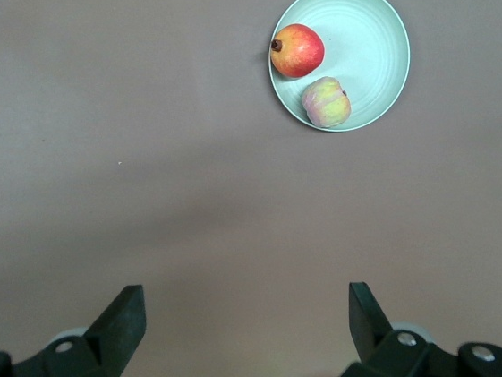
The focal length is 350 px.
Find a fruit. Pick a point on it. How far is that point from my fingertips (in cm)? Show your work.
Where the fingertips would meet: at (246, 289), depth ≈ 16.4 cm
Fruit: at (296, 49), depth ≈ 48.3 cm
Forward = object depth - fingertip depth = 48.3 - 16.4 = 31.9 cm
Right of the fingertips ≈ 4.8 cm
Down from the fingertips ≈ -21.9 cm
Distance = √(forward² + right² + down²) = √(31.9² + 4.8² + (-21.9)²) = 39.0 cm
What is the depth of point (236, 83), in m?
0.56
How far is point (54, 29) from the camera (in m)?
0.54
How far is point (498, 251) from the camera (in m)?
0.64
